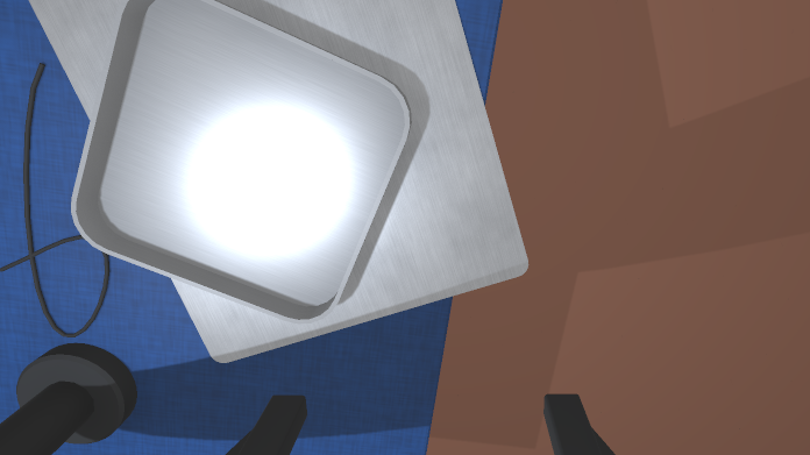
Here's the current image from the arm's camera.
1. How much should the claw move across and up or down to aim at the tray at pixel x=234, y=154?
Aiming the tool tip at the tray without moving forward requires 16.3cm to the left and 3.2cm up.
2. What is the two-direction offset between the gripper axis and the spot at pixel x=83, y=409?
Depth aside, aligning with the spot at pixel x=83, y=409 needs a move of 29.9cm to the left and 17.4cm down.
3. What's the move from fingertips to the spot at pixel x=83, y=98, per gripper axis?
For the jaws to reach the spot at pixel x=83, y=98, they need to travel 27.2cm to the left, 7.4cm up and 25.6cm forward.
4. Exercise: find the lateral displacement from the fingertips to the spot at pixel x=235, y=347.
The lateral shift required before the jaws line up with the spot at pixel x=235, y=347 is 18.4cm to the left.
